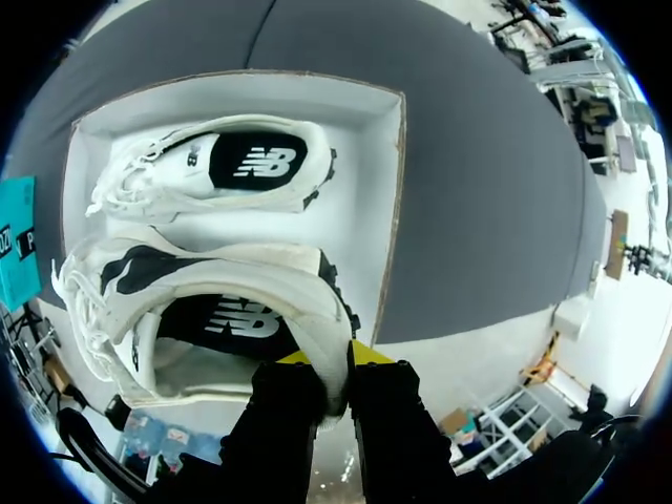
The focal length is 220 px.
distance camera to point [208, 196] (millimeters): 153
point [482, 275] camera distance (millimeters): 349
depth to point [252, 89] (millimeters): 142
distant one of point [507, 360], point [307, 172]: point [507, 360]
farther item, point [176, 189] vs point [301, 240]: point [301, 240]
